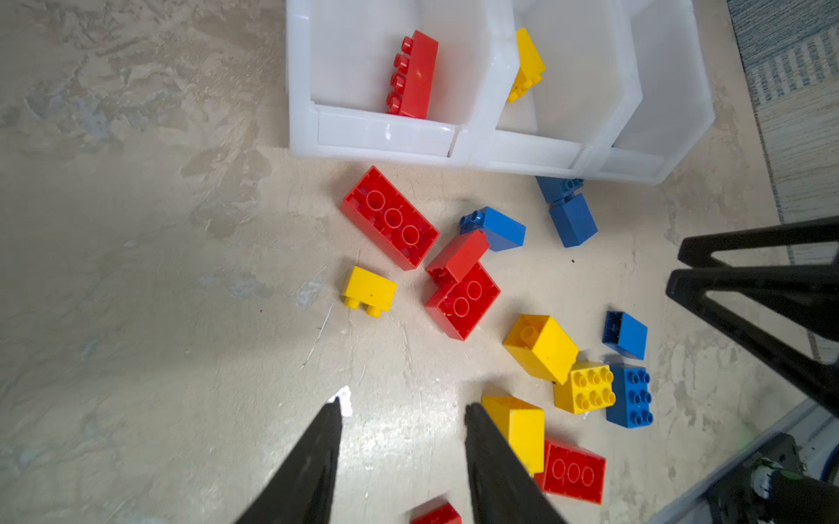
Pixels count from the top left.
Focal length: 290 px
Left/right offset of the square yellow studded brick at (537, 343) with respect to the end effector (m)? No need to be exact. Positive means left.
-0.10

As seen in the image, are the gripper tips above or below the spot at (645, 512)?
above

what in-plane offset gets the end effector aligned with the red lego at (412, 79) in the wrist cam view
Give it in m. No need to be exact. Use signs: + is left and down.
-0.01, -0.10

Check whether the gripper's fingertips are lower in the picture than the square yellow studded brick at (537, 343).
yes

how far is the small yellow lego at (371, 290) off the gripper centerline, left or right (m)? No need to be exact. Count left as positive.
+0.02

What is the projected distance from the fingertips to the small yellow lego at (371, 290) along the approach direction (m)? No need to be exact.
0.10

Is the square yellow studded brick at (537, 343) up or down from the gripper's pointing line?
down

